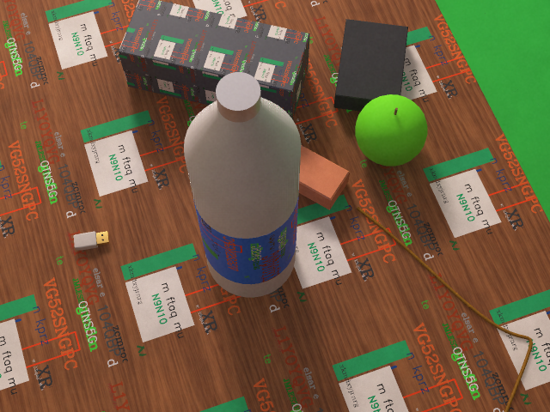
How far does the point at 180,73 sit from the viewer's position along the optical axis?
894mm

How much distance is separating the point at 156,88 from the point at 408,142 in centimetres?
27.5

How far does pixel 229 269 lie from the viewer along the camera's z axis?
0.79m

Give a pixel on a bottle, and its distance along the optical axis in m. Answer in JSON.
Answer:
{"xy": [245, 186], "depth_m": 0.633}

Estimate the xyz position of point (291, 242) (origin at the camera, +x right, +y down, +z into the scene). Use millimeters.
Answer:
(15, 33, 783)

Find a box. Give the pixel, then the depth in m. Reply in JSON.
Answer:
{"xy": [369, 63], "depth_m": 0.930}

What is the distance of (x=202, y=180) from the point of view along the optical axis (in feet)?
2.11

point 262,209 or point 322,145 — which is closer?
point 262,209

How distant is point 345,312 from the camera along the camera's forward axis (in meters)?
0.85

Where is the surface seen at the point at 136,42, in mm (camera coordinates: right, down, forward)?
(-141, -166, 892)

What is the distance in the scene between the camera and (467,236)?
0.88 meters

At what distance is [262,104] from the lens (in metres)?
0.61

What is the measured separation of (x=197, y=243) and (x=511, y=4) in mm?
1310

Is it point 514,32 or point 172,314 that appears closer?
point 172,314

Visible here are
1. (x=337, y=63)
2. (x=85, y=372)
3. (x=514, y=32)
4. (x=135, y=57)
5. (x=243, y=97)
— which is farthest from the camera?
(x=514, y=32)

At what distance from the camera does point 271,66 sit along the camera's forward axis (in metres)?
0.88

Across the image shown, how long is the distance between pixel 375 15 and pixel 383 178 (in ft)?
0.67

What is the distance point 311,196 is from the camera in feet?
2.90

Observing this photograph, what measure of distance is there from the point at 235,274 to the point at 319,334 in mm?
107
